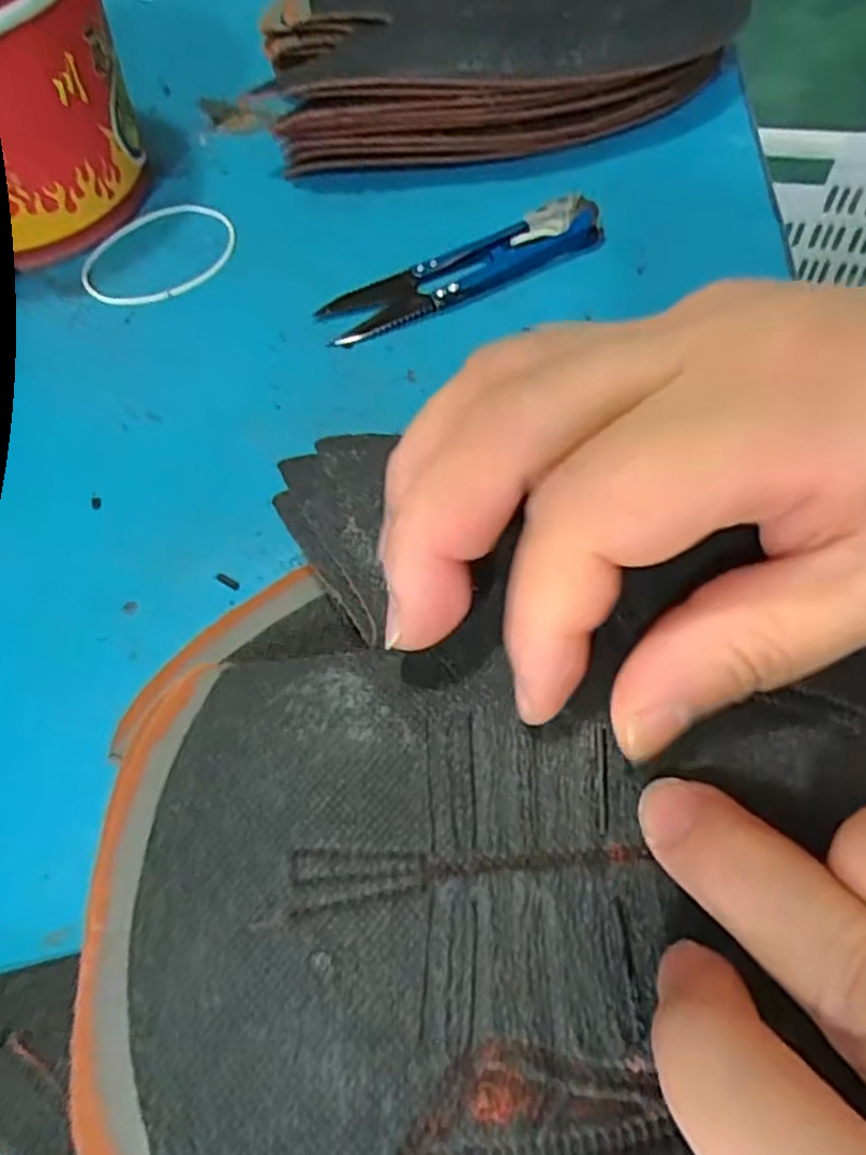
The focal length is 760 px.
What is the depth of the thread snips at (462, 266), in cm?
26.8
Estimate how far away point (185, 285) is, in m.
0.29
